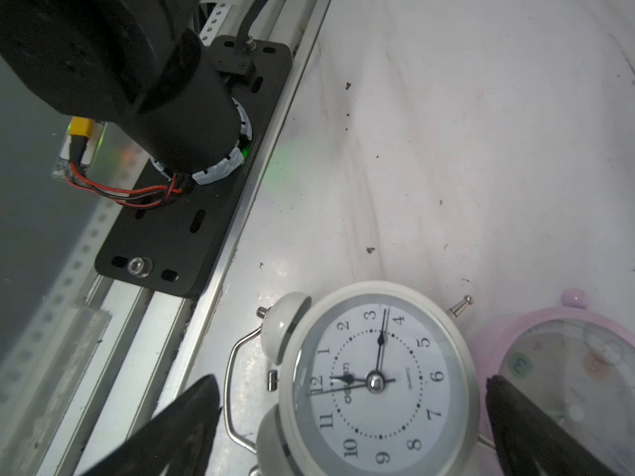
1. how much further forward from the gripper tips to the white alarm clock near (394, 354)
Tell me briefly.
1.5 centimeters or so.
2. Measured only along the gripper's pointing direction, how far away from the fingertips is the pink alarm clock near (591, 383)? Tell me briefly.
Looks like 2.1 centimeters.
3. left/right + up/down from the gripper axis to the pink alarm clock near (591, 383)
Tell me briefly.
Move the gripper 11.0 centimeters right and 2.4 centimeters down.
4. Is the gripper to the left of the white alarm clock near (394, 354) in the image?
yes
